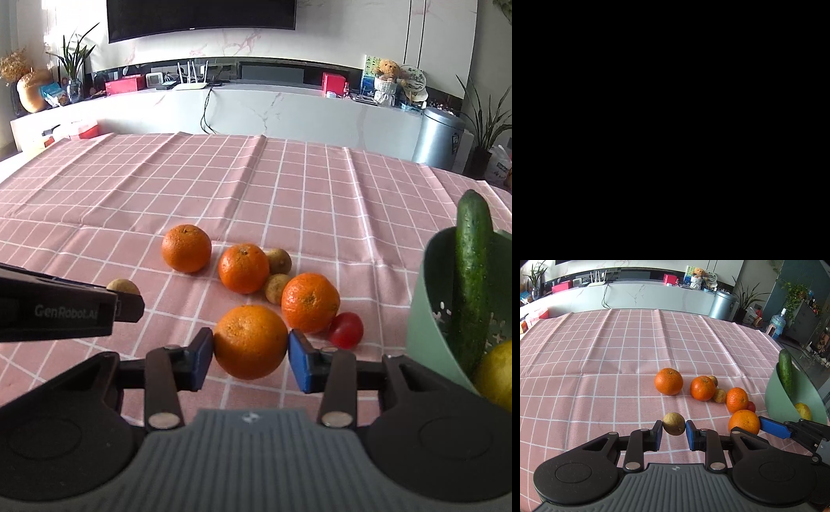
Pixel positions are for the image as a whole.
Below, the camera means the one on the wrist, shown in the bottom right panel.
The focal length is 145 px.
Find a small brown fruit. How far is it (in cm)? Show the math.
Location: (674, 424)
Endpoints: (674, 412), (674, 435)
Size in pixels = 435 − 412 = 23 px
Physical size ≈ 2.4 cm
Depth = focal length × physical size / size in pixels = 145 × 2.4 / 23 = 15.1 cm
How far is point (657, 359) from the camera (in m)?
0.301
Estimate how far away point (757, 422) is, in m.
0.161
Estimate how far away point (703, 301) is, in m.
1.517
